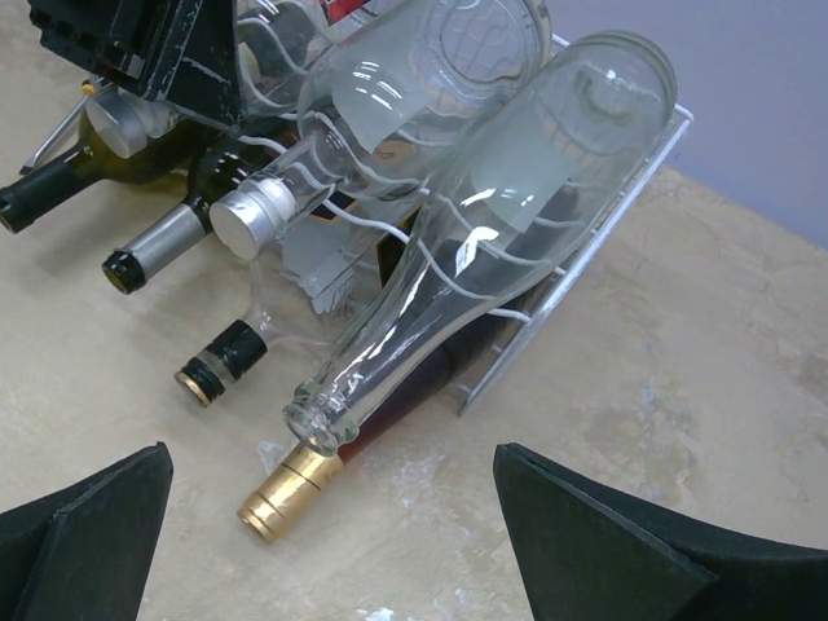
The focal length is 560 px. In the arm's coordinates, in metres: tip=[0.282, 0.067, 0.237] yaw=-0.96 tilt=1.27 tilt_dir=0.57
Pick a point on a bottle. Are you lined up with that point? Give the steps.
Bottle: pixel (428, 70)
Where the gripper would land, going straight down: (294, 566)
Gap right in the image: about 0.057 m
Gap up in the image: about 0.221 m
Image right, in the arm's axes = (cos(yaw), sin(yaw)) = (cos(-0.96), sin(-0.96)) = (0.574, -0.819)
Image up, in the arm's axes = (-sin(yaw), cos(yaw)) = (0.819, 0.574)
Move = gap right * image right + gap up * image up = 0.057 * (0.574, -0.819) + 0.221 * (0.819, 0.574) = (0.214, 0.080) m
Target = tip + move = (0.282, 0.067) + (0.214, 0.080) = (0.496, 0.147) m
Distance to move = sqrt(0.214^2 + 0.080^2) = 0.228 m
Lined up (within 0.02 m)? 0.228 >= 0.02, so no
